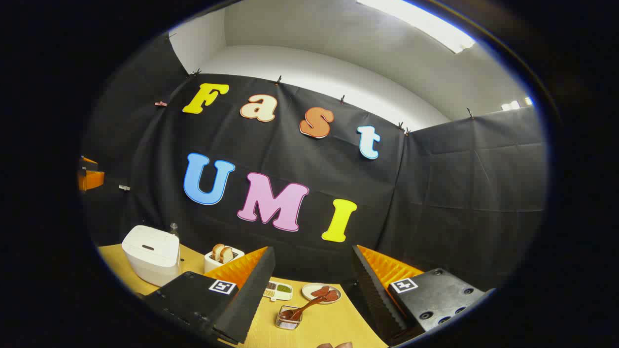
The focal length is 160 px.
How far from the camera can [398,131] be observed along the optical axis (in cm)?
125.7

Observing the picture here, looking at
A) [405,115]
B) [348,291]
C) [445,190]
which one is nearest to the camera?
[445,190]

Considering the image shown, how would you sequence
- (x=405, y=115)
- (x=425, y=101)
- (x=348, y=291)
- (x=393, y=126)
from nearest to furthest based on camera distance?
(x=348, y=291), (x=393, y=126), (x=405, y=115), (x=425, y=101)

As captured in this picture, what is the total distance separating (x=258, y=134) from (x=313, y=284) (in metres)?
1.067

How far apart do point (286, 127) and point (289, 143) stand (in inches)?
5.38

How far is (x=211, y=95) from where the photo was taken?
2.856 feet

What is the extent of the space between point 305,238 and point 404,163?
0.993 m

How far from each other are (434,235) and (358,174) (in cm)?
67.2

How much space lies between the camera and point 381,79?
5.640ft

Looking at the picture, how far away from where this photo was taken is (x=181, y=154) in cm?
77.7

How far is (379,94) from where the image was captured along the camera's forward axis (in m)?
1.601

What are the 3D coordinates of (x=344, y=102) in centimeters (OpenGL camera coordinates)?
(29.4, 69.1, -118.7)

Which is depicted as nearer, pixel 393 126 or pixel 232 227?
pixel 232 227

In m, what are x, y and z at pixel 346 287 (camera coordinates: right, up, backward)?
(0.265, -0.927, -0.834)

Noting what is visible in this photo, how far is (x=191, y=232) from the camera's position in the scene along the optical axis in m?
0.730

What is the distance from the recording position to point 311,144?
1004 millimetres

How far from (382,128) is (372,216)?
32.51 inches

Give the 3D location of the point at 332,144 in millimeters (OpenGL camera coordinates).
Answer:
(153, 224, -1036)

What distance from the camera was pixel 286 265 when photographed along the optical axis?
2.622 feet

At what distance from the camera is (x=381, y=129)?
119.5cm

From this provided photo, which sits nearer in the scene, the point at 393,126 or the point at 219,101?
the point at 219,101

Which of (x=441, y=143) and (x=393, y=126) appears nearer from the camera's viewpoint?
(x=441, y=143)

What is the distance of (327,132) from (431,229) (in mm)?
974
